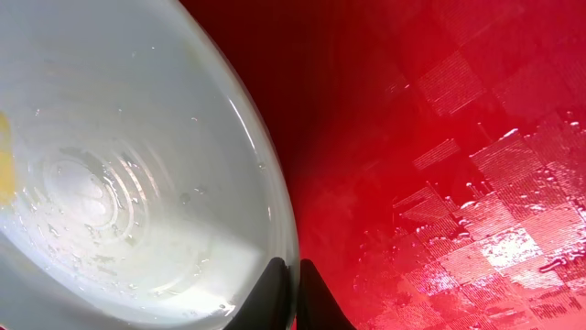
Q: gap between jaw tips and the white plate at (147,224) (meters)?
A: 0.058 metres
